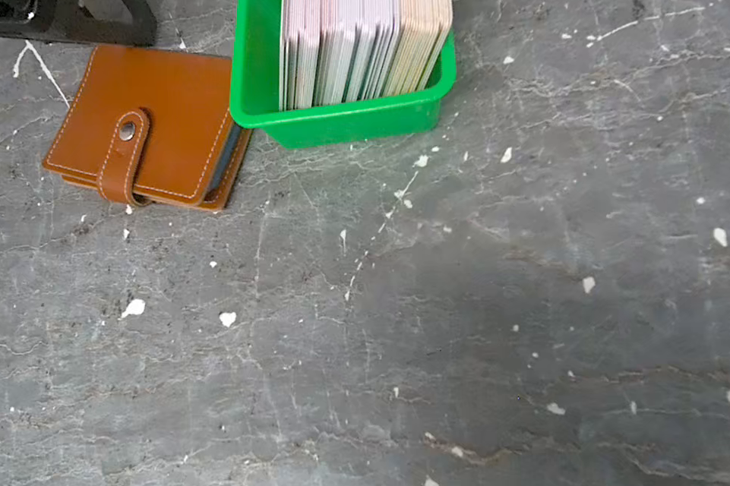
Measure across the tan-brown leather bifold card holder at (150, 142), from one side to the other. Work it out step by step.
Real size: about 7.9 cm
Edges: (140, 204), (155, 50)
Size in the image = sqrt((155 - 140)^2 + (204 - 50)^2) = 155 px
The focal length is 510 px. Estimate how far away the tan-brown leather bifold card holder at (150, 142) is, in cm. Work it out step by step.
Distance from the camera = focal length * real size / size in the image = 510 * 7.9 / 155 = 26.0 cm
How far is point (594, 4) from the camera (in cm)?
23.3
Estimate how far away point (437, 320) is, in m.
0.214
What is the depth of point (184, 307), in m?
0.246
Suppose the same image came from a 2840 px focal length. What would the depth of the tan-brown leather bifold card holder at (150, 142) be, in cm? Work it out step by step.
Distance from the camera = focal length * real size / size in the image = 2840 * 7.9 / 155 = 144.7 cm
